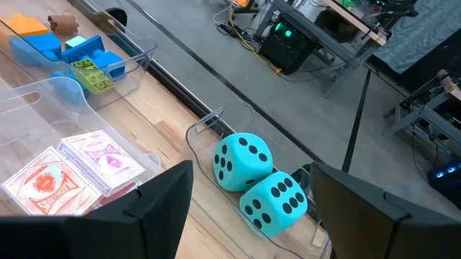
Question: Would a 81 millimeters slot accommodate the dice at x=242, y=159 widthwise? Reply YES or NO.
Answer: NO

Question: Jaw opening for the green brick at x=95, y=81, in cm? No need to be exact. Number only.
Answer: 3

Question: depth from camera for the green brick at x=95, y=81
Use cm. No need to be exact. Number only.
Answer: 38

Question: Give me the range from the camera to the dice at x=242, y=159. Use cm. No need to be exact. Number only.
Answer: 38

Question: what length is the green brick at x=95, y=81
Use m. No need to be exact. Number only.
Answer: 0.07

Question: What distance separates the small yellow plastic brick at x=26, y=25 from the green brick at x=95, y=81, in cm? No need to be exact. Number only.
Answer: 18

